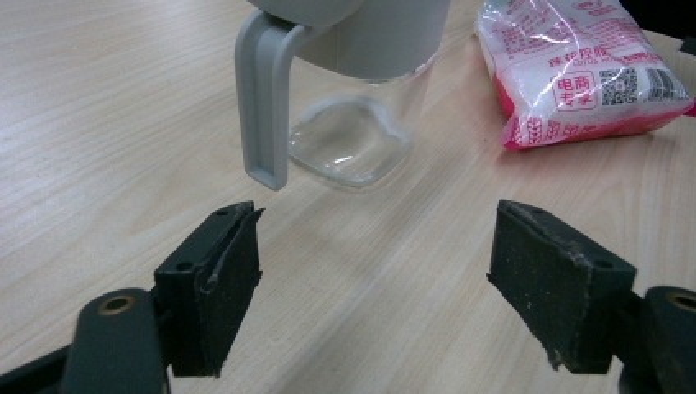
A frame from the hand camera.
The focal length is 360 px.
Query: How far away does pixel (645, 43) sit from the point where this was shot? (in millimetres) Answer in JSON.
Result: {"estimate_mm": 240}
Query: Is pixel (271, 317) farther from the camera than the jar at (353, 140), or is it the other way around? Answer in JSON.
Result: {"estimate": "jar at (353, 140)"}
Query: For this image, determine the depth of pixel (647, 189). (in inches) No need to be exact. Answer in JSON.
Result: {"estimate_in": 9}
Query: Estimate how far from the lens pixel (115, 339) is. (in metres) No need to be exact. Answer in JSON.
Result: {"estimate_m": 0.06}
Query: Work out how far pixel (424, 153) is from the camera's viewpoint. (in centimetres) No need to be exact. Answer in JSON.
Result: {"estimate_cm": 23}
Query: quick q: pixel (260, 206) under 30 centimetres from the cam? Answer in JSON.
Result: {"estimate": true}
